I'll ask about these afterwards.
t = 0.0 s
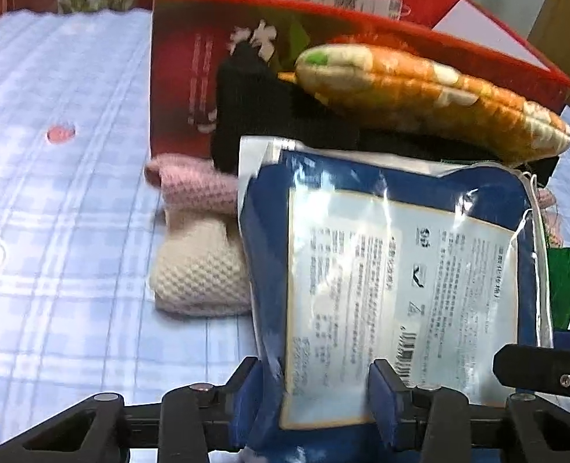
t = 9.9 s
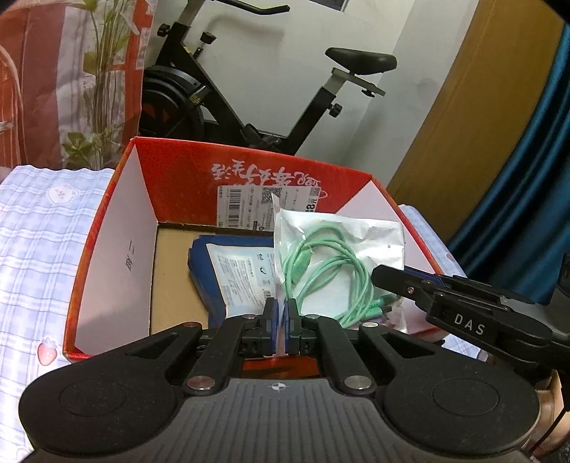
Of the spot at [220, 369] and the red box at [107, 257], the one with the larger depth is the red box at [107, 257].
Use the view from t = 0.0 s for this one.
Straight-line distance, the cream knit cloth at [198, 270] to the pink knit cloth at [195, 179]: 1.8 inches.
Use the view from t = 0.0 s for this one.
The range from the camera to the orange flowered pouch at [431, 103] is 7.8 inches.
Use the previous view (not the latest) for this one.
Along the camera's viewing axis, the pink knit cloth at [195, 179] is 8.5 inches out.
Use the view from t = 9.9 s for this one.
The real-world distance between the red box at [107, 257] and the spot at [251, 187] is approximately 7.5 inches.
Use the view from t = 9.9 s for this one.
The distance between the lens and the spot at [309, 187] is 13.0 inches.
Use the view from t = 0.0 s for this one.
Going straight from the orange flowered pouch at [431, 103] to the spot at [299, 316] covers 4.9 inches.
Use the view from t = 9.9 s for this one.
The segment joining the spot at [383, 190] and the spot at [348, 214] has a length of 2.4 inches.
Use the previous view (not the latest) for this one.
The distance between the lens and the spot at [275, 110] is 8.1 inches.
